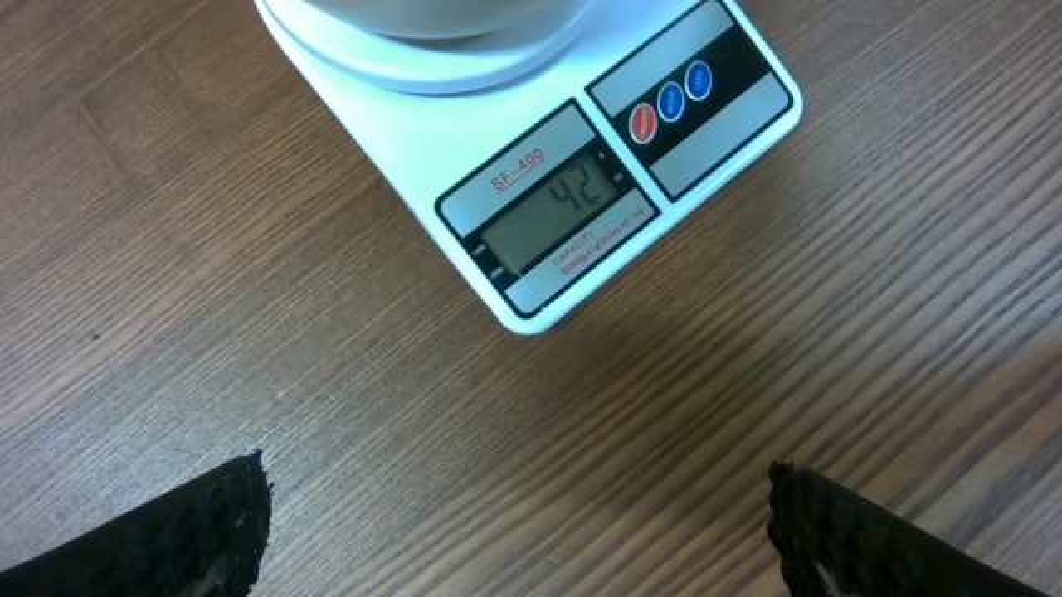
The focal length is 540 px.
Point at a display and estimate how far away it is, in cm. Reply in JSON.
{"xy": [561, 204], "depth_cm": 20.1}
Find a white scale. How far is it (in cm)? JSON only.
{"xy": [555, 131], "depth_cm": 20.2}
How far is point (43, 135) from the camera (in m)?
0.216
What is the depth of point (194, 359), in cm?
20.9
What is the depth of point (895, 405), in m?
0.219
